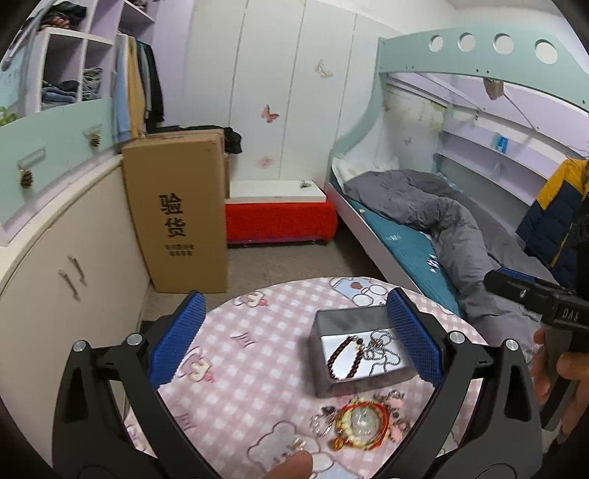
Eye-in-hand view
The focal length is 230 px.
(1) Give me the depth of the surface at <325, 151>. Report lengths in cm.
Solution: 165.5 centimetres.
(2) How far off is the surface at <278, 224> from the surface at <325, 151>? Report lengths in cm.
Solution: 67.4 centimetres.
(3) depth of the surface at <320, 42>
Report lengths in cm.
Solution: 118.9 centimetres.
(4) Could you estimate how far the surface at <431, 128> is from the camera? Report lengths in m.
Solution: 1.708 metres.
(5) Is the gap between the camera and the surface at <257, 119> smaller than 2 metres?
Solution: Yes.
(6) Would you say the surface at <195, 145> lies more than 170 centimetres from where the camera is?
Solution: No.
